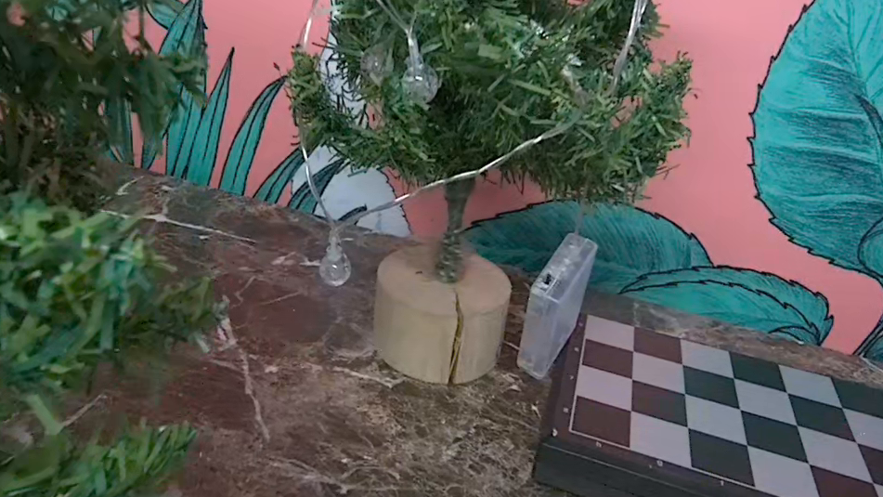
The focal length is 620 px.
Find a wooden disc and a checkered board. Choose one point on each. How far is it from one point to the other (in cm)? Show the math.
Wooden disc: pixel (437, 324), depth ≈ 40.0 cm
Checkered board: pixel (822, 471), depth ≈ 33.8 cm
Offset in the image plane ≈ 21.7 cm
Depth offset = 40.0 - 33.8 = 6.2 cm
Distance = √(offset in the image plane² + depth offset²) = √(21.7² + 6.2²) = 22.6 cm
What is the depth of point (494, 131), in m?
0.29
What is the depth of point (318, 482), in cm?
33.4
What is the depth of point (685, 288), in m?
0.56
